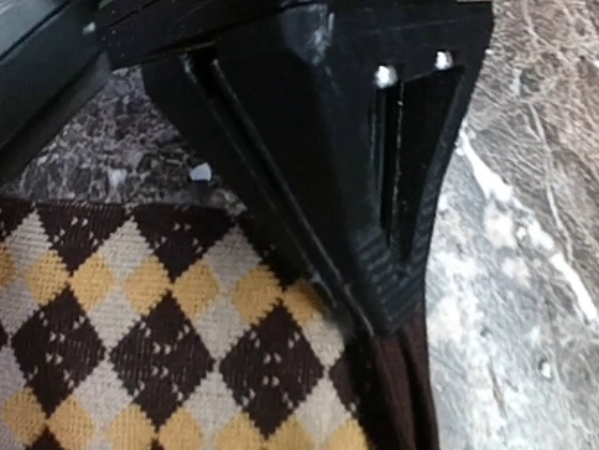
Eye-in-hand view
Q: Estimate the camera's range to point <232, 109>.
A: roughly 9.0 cm
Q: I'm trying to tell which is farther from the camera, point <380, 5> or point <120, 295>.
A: point <120, 295>
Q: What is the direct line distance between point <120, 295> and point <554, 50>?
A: roughly 16.4 cm
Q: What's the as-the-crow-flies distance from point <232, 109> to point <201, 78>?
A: roughly 0.8 cm
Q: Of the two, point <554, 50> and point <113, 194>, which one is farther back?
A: point <554, 50>
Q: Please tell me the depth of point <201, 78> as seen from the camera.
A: roughly 8.7 cm
